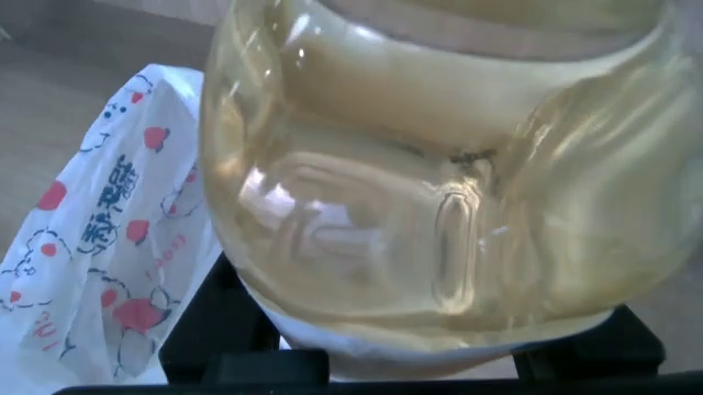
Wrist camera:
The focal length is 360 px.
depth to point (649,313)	336 millimetres.
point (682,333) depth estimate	327 millimetres.
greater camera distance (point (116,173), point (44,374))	Point (116,173).
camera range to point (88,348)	314 millimetres.
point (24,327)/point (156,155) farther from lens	Point (156,155).
